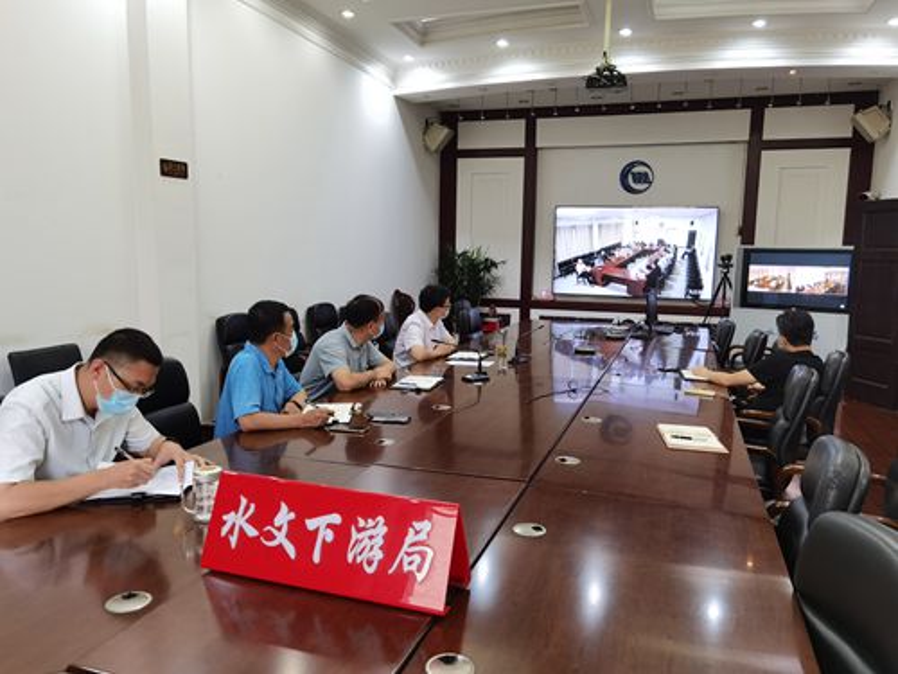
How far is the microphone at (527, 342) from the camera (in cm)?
436.7
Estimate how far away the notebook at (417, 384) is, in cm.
364.7
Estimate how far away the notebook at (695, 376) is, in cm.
401.8
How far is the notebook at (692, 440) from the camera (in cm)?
266.2
